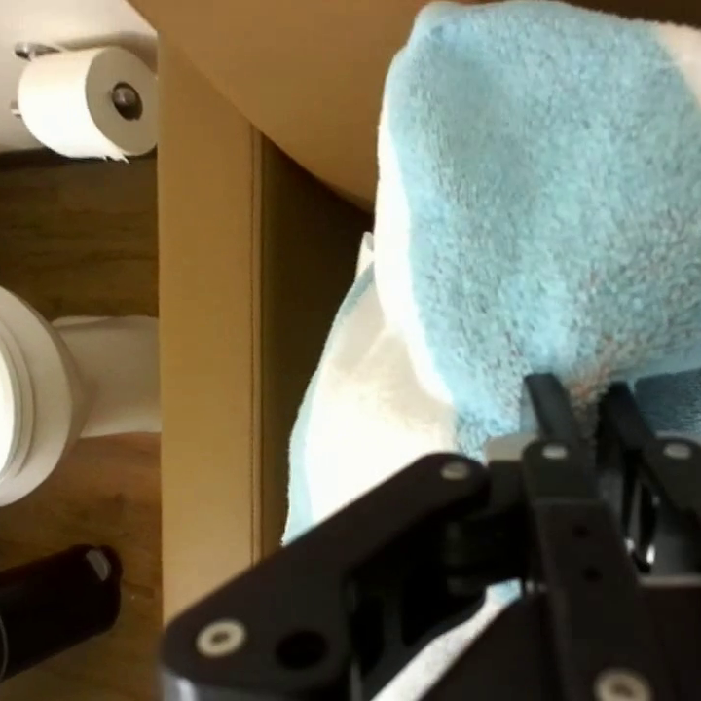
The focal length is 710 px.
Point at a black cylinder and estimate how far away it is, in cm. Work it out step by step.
Position in the image: (33, 616)
Opposite edges: (2, 572), (45, 659)
Apparent size = sqrt((45 - 2)**2 + (659 - 572)**2) = 97 px
Actual size ~ 19.0 cm
Distance = focal length * actual size / apparent size = 710 * 19.0 / 97 = 139.1 cm
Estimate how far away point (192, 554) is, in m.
0.544
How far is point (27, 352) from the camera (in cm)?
103.4
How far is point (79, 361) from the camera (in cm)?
117.9
